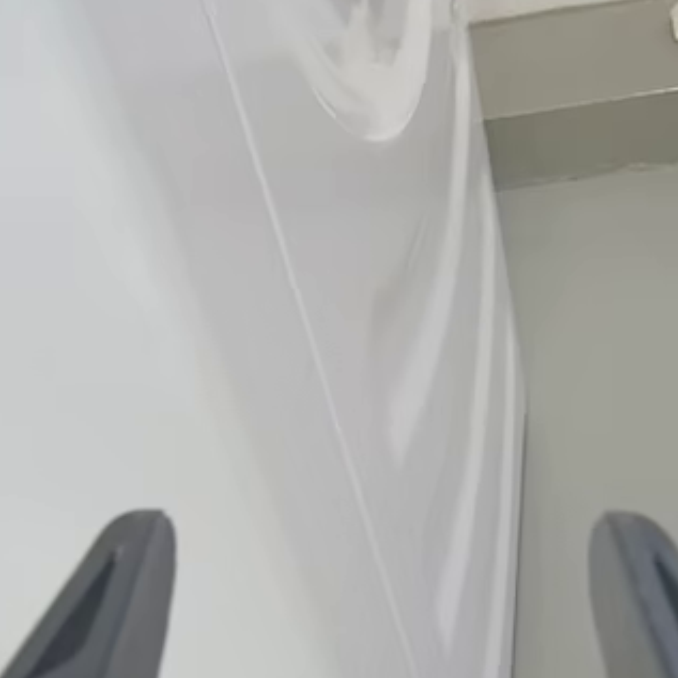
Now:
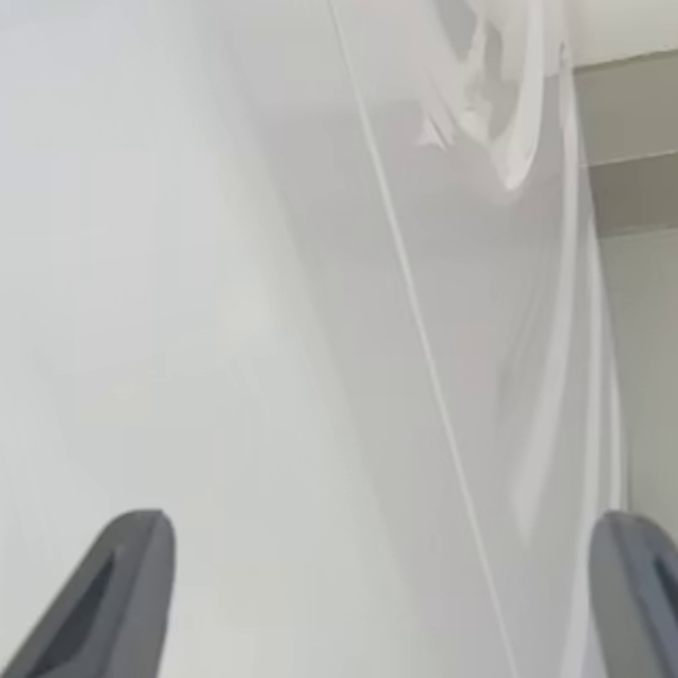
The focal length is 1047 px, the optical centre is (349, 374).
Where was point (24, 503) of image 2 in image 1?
out of view
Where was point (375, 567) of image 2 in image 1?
[235, 462]
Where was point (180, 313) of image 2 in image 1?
[49, 227]
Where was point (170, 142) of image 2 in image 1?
[32, 70]
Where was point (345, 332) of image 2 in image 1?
[202, 248]
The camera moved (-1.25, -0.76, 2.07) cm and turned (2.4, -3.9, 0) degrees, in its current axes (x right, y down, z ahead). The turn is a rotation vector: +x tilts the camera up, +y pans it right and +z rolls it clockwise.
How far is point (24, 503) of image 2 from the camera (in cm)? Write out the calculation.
In image 1: out of view, so can't triangulate
Depth: about 18.5 cm
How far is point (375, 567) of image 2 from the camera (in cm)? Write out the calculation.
In image 1: (235, 462)
Lens distortion: small
Corrected for the turn = (235, 462) rotated by (-2.4, 3.9, 0) degrees = (306, 506)
Shift in x = 306 - 375 = -69 px
Pixels from centre = 306 - 349 = -43 px
Depth = (focal length * move right - pixels from centre * move ahead) / shift = (1047 * (-1.25) - (-43) * 2.07) / (-69) = (-1308.75 - (-89.01)) / (-69) = -1219.74 / (-69) = 17.7 cm
